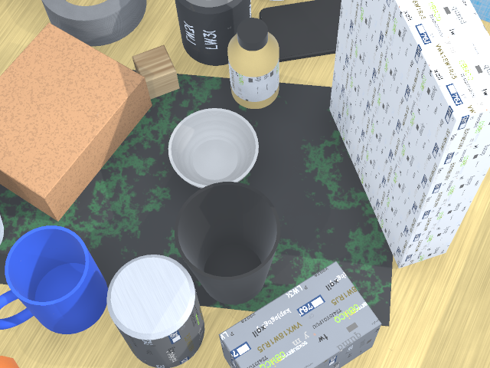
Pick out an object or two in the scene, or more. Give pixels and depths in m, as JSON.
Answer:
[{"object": "bowl", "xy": [213, 147], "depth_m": 0.876}, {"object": "box", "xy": [305, 326], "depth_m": 0.713}]

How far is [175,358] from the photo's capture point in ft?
2.476

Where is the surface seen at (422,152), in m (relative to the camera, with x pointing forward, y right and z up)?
(0.641, 0.135, 0.024)

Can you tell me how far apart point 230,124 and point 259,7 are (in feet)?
0.546

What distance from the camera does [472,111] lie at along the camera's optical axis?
55.5 cm

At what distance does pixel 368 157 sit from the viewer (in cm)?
79.8

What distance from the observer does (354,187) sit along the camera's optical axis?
2.805 ft

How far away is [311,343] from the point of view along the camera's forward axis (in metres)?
0.707

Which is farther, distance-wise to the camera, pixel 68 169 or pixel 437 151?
pixel 68 169

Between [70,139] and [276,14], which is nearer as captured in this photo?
[70,139]

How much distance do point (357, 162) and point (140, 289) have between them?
0.884 ft

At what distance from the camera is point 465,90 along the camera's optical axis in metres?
0.562

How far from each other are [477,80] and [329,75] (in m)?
0.358

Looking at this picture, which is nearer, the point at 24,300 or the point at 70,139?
the point at 24,300

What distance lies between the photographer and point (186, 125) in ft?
2.834

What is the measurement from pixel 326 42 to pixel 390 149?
24.2 cm

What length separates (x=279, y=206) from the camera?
84.9cm

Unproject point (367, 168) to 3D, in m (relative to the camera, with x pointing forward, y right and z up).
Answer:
(0.813, 0.119, 0.015)
